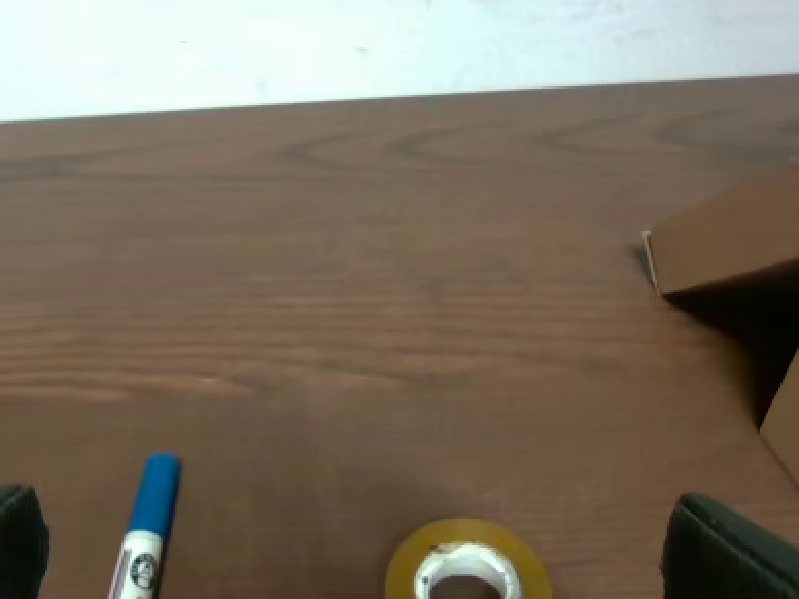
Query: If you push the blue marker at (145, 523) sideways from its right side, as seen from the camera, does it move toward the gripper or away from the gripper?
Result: away from the gripper
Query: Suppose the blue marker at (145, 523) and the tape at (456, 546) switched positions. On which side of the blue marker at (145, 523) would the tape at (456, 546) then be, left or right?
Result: left
